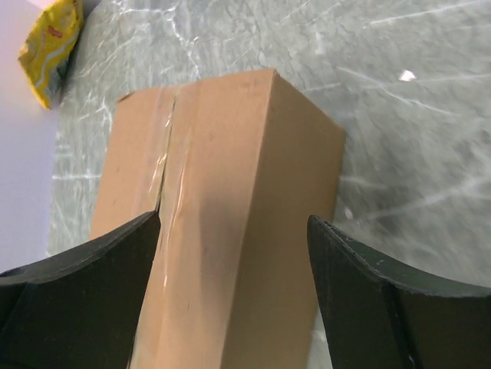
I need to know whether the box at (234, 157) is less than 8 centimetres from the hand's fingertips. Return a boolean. True
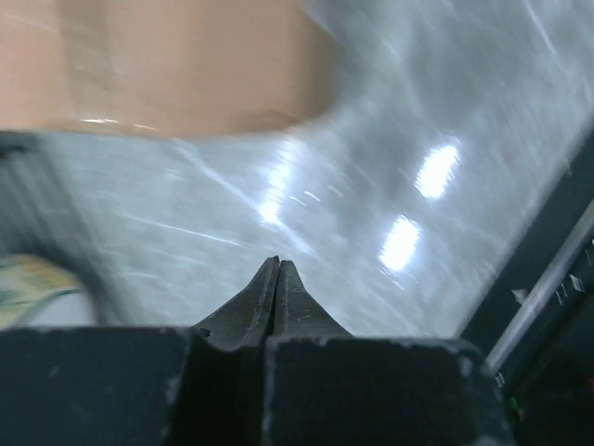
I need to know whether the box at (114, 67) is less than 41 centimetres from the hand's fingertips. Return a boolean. True
